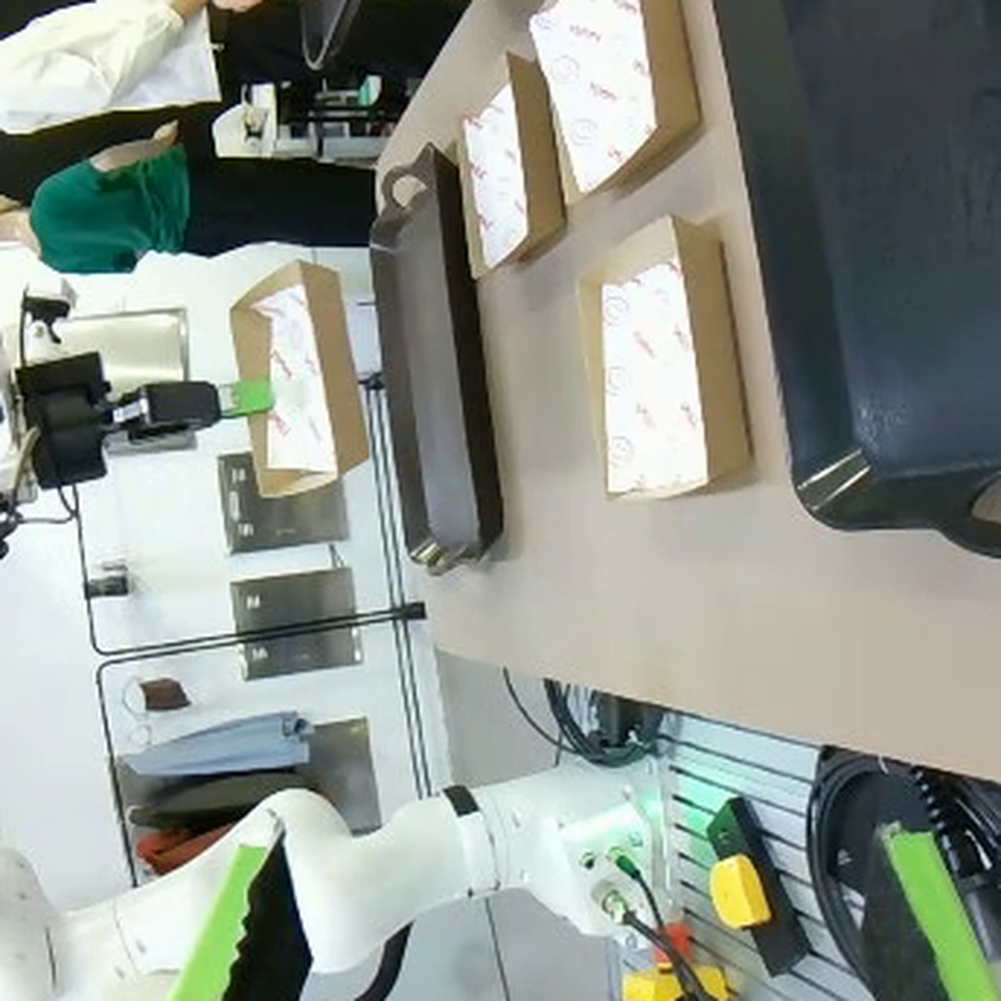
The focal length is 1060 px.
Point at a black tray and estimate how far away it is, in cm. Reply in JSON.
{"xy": [435, 385], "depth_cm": 98.4}
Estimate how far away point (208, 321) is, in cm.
392.3
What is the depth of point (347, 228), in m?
2.838
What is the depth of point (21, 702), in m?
3.664
